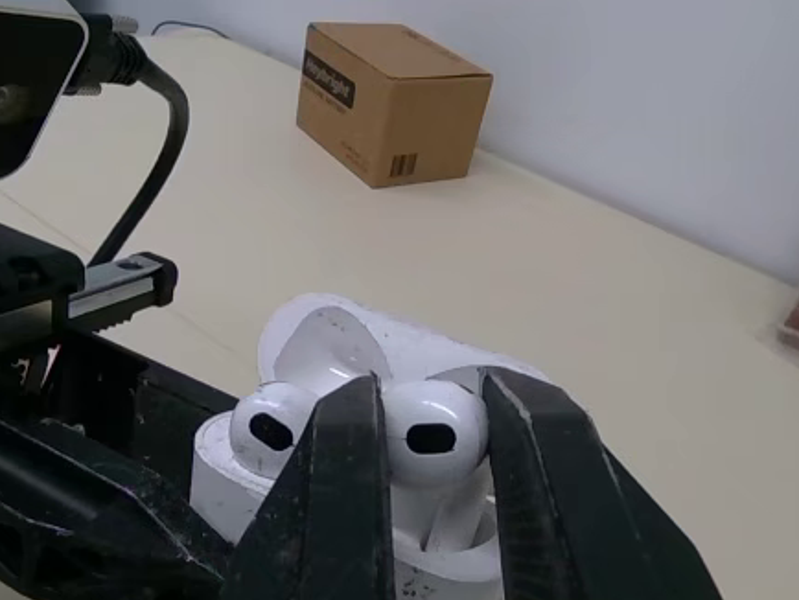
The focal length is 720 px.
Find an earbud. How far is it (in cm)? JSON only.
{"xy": [267, 424], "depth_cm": 10.4}
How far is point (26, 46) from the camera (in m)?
0.124
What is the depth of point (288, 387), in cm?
10.5
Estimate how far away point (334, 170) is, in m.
0.636
